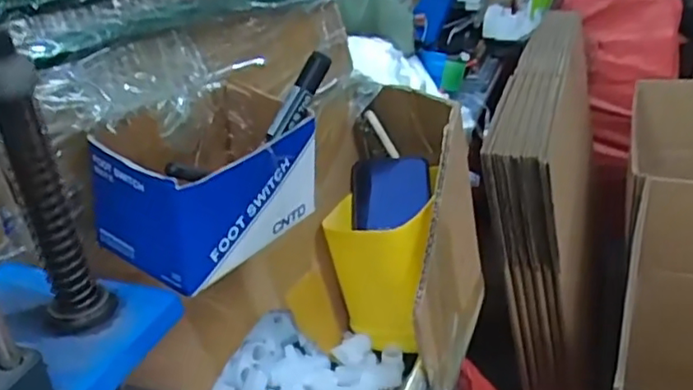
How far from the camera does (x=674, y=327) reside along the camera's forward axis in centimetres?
120.0

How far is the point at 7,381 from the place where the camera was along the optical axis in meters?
0.237

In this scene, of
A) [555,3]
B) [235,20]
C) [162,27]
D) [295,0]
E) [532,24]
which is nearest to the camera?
[162,27]

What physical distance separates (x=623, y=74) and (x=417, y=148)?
1436mm

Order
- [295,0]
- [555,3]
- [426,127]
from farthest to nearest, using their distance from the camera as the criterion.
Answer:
[555,3] > [426,127] > [295,0]

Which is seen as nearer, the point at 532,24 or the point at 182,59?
the point at 182,59

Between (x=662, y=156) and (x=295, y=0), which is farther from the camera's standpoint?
(x=662, y=156)

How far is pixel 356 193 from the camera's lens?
2.067ft

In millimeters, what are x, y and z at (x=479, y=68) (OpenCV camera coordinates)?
(301, -286, 1412)

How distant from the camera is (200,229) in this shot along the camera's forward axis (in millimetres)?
338

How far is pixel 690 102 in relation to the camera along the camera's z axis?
1.495 metres

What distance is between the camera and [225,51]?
0.448 m

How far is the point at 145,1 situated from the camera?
0.383 meters

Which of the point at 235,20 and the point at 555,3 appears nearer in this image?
the point at 235,20

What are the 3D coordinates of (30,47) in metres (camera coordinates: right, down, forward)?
(-0.170, -0.079, 0.335)

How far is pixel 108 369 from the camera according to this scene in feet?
0.911

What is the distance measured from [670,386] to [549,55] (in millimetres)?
716

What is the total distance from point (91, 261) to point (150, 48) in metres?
0.139

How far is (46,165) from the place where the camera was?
27.5 cm

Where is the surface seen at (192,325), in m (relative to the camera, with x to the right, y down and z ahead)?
(-0.114, 0.097, 0.462)

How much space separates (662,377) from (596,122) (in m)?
0.886

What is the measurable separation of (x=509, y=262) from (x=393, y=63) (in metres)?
0.376

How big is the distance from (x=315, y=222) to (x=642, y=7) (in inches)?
62.13
